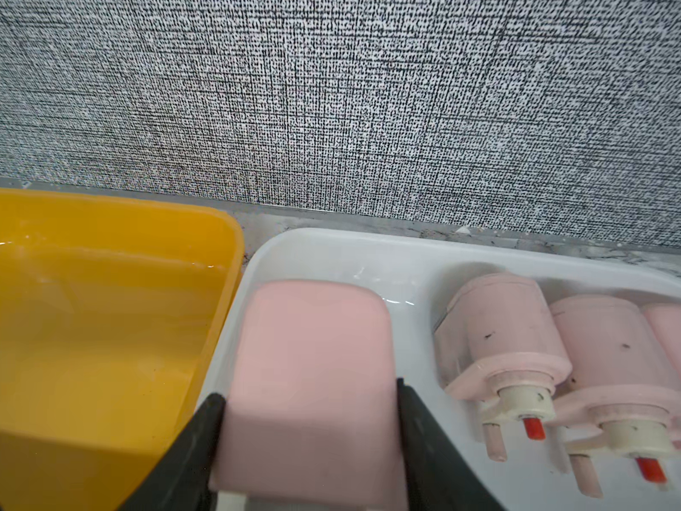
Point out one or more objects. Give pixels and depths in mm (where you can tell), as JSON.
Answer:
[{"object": "pink sharpener", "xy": [304, 349], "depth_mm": 89}, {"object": "yellow bin", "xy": [92, 203]}, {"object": "white bin", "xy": [348, 247], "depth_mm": 254}]

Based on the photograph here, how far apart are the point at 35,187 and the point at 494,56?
63.2 centimetres

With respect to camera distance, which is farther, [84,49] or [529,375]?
[84,49]

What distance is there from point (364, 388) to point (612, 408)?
184 millimetres

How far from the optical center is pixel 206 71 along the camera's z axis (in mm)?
289

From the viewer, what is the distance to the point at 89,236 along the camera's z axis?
0.933 ft

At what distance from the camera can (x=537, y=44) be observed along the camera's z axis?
26.5 cm

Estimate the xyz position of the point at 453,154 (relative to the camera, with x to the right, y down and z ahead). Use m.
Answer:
(0.125, -0.107, 0.339)

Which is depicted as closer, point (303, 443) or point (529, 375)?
point (303, 443)

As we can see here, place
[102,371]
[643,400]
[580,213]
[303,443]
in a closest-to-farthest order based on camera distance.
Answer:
[303,443]
[643,400]
[102,371]
[580,213]

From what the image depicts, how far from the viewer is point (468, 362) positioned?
8.07 inches

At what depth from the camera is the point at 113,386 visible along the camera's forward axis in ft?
0.756

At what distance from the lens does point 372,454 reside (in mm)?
82

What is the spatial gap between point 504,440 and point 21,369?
1.360 ft

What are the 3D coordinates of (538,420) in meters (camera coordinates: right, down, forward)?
(0.113, 0.089, 0.185)

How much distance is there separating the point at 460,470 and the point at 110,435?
27.1 cm

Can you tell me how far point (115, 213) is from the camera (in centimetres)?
26.4

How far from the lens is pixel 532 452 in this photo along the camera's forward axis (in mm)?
236
